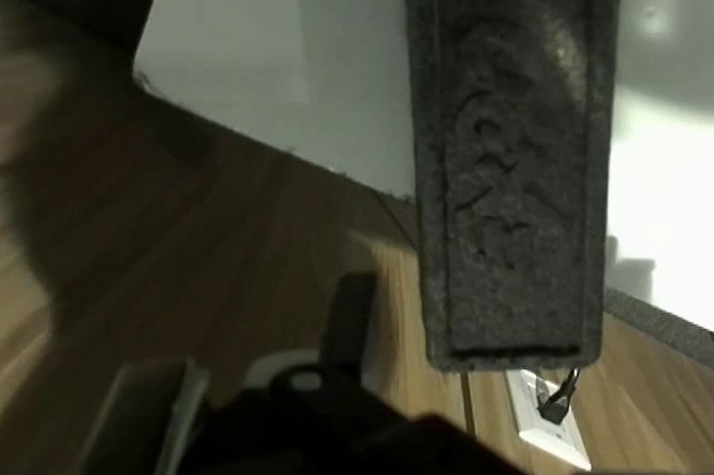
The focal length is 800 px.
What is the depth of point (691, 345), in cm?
126.6
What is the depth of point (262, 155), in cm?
105.4
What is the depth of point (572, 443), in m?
0.79
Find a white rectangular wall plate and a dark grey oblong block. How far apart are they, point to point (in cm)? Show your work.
White rectangular wall plate: at (555, 440), depth ≈ 77.6 cm
Dark grey oblong block: at (512, 138), depth ≈ 19.9 cm
Gap in the image plane ≈ 25.1 cm
Depth gap = 77.6 - 19.9 = 57.7 cm
Straight-line distance = √(gap in the image plane² + depth gap²) = √(25.1² + 57.7²) = 62.9 cm
